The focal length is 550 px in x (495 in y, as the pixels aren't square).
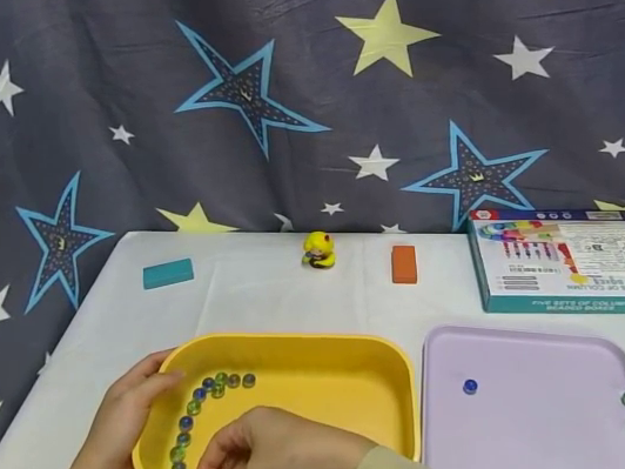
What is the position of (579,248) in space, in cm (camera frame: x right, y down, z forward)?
(33.4, 2.1, 67.6)

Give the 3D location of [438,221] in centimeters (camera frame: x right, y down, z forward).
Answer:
(17.5, -2.0, 75.9)

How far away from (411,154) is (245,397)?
1.168ft

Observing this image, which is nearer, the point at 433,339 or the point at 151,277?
the point at 433,339

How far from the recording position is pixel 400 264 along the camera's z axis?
2.359 feet

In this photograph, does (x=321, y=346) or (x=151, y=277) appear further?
(x=151, y=277)

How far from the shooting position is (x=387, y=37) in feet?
1.886

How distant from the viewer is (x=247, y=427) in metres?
0.491

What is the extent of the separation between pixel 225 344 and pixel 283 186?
23.7 centimetres

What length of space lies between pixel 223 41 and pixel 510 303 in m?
0.462

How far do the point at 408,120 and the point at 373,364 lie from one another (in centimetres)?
30.8

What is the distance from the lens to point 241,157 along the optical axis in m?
0.732

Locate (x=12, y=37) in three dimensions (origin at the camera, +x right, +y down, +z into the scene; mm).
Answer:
(-307, -223, 565)

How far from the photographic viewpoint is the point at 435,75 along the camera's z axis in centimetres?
60.7

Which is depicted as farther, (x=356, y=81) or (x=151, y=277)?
(x=151, y=277)

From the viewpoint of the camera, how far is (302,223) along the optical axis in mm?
781

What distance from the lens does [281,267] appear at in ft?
2.430

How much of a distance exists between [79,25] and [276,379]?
1.546 feet

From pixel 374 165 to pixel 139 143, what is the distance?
297 mm

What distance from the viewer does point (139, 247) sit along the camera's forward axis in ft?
2.588

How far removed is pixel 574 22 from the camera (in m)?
0.509
